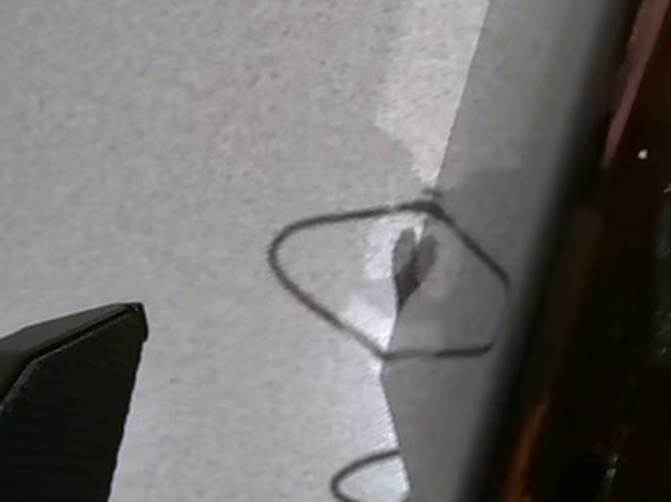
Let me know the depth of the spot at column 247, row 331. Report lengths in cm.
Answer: around 51.6 centimeters
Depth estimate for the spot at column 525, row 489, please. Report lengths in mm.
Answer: around 158 millimeters
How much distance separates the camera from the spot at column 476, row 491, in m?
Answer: around 0.171 meters
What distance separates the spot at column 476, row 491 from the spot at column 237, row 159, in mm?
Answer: around 363 millimeters
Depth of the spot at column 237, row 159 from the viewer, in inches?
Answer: around 19.8 inches
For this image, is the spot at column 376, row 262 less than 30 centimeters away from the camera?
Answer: no
